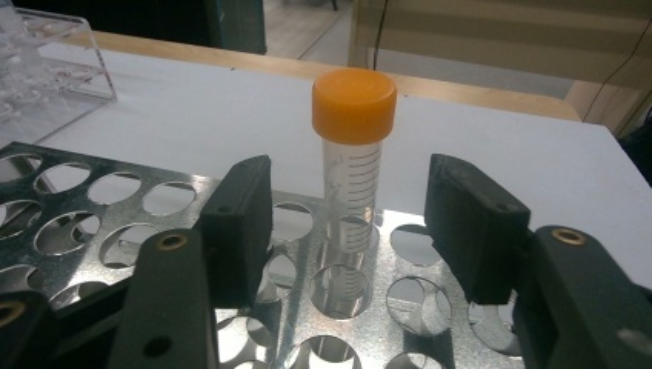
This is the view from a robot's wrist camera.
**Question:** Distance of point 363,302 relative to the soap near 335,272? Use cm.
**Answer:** not in view

**Question:** Give a pixel on the tube, and its distance along the optical axis in cm.
**Answer:** 352,200, 9.7 cm

**Question:** Depth check: which is nearer the camera, the matt orange cap or point 262,85?
**Answer:** matt orange cap

